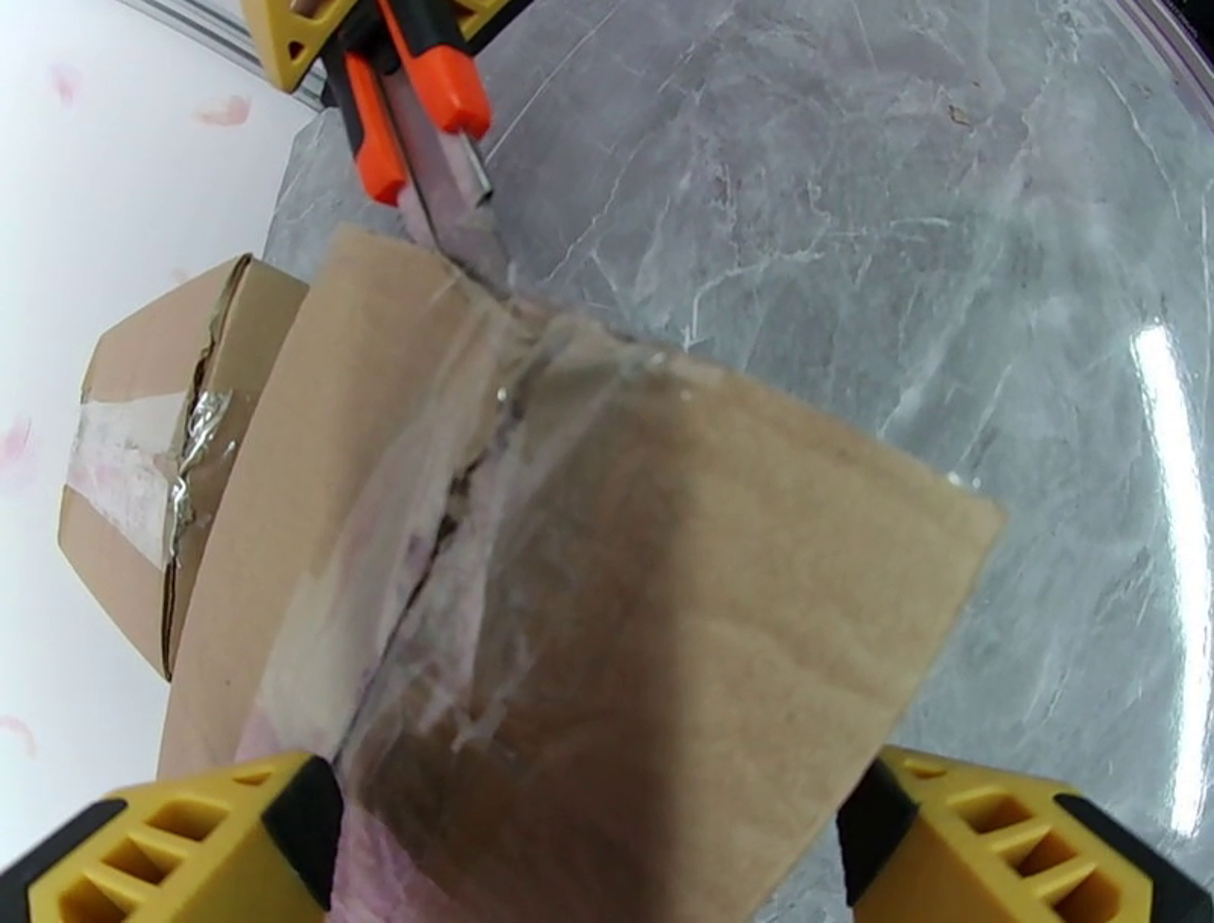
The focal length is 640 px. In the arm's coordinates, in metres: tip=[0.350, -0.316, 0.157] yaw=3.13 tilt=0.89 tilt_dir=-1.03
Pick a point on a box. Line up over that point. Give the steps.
Box: at (607, 607)
Spot straight below the gripper: (607, 789)
Offset right in the image ~ 0.010 m
Offset up in the image ~ 0.028 m
Image right, in the arm's axes = (cos(yaw), sin(yaw)) = (cos(3.13), sin(3.13)) = (-1.000, 0.012)
Image up, in the arm's axes = (-sin(yaw), cos(yaw)) = (-0.012, -1.000)
Move = offset right * image right + offset up * image up = 0.010 * (-1.000, 0.012) + 0.028 * (-0.012, -1.000) = (-0.010, -0.028) m
Goal = tip + move = (0.350, -0.316) + (-0.010, -0.028) = (0.340, -0.344) m
Length of the move = sqrt((-0.010)**2 + (-0.028)**2) = 0.030 m
Lined up to begin with (within 0.02 m)? 0.030 >= 0.02, so no
